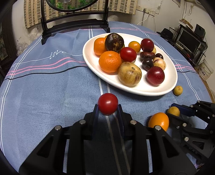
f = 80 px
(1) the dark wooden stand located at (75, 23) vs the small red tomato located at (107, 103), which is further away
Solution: the dark wooden stand
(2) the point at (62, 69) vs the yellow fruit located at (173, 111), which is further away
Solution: the point at (62, 69)
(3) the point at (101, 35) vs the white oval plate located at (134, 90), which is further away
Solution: the point at (101, 35)
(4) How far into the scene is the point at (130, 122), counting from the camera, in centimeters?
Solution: approximately 7.8 cm
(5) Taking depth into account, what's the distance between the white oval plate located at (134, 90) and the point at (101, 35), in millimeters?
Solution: approximately 208 mm
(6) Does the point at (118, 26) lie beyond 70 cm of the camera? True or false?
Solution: false
